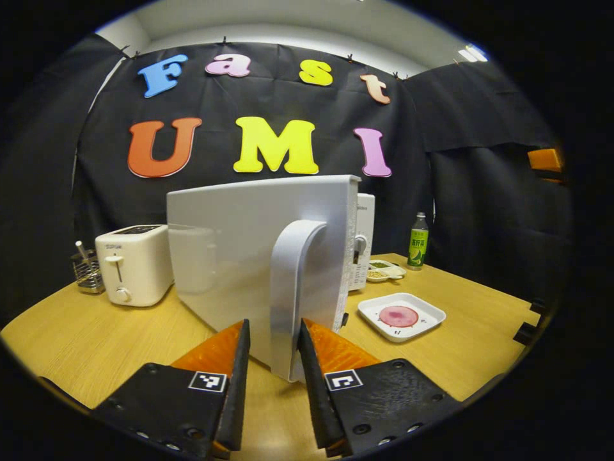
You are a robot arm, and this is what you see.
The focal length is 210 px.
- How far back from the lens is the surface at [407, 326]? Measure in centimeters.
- about 28.6 centimeters
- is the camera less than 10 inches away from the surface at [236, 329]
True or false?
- true
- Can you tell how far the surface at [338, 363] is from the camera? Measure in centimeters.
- about 8.4 centimeters
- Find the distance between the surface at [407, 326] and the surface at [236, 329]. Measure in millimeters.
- about 300 millimeters
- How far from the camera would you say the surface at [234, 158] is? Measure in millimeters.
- about 710 millimeters
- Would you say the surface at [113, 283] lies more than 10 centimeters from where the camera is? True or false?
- true
